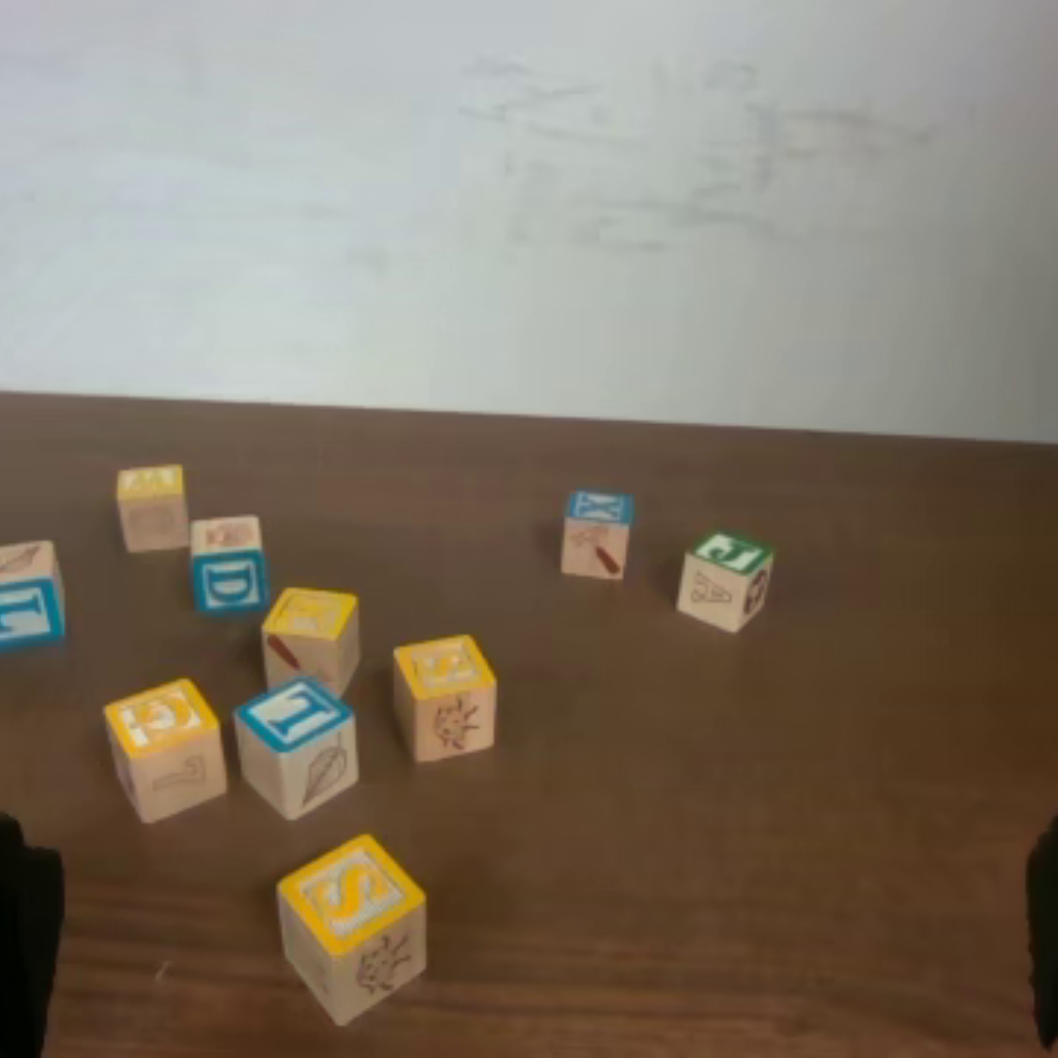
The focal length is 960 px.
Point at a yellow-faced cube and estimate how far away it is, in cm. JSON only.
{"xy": [351, 900], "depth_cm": 25.7}
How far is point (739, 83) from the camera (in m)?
0.532
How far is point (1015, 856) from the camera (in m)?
0.323
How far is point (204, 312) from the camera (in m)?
0.610
